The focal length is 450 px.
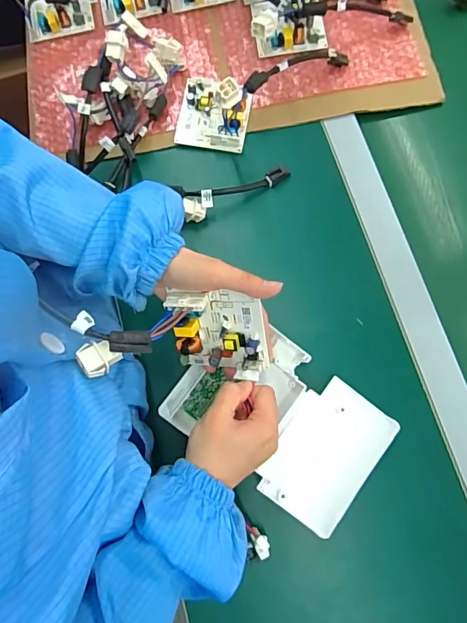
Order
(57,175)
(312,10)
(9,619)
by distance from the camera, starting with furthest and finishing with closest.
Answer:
1. (312,10)
2. (57,175)
3. (9,619)

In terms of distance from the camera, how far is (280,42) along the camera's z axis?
1.874 feet

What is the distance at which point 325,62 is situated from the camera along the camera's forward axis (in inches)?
22.04

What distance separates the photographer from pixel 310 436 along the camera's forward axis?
1.446ft

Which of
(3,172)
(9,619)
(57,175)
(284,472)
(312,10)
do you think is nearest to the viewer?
(9,619)

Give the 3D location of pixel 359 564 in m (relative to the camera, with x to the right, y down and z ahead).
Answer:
(0.123, 0.246, 0.439)

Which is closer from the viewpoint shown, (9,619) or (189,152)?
(9,619)

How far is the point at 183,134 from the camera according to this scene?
1.833 ft

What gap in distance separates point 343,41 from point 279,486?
55.0cm

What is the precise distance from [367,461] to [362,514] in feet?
0.233

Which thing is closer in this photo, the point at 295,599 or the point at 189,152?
the point at 295,599

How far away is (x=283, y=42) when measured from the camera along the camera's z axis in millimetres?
569

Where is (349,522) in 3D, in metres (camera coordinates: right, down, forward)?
(0.116, 0.213, 0.453)

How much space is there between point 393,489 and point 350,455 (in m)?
0.084

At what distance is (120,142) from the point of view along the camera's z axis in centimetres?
53.2

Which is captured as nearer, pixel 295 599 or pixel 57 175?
pixel 57 175

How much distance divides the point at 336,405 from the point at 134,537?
8.71 inches

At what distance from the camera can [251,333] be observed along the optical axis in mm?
396

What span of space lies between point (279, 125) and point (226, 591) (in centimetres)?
49.6

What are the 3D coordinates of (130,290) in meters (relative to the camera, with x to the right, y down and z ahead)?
(-0.084, -0.017, 0.370)

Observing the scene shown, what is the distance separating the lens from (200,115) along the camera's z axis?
0.557 m

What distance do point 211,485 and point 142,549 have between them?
0.212 ft

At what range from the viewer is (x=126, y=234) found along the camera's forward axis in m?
0.346
